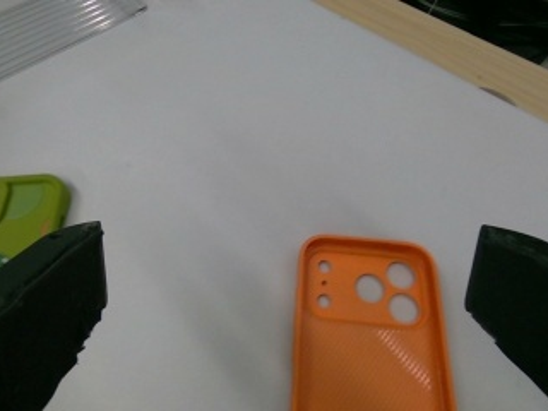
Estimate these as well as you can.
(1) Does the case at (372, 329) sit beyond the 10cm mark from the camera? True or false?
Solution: True.
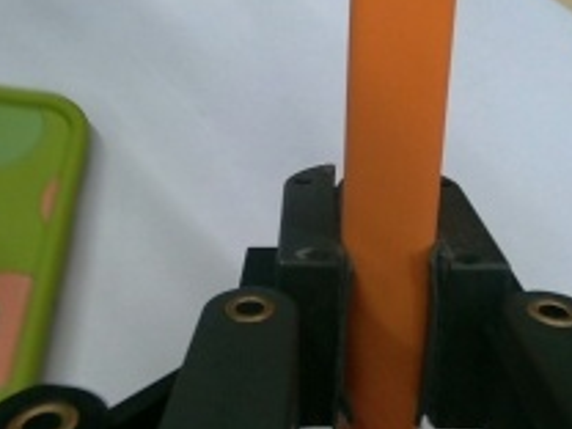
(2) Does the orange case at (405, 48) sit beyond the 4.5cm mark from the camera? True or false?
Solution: True.
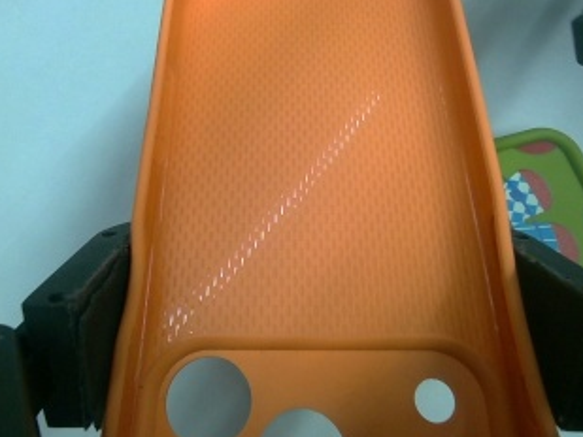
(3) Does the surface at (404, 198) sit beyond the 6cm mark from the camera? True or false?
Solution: True.
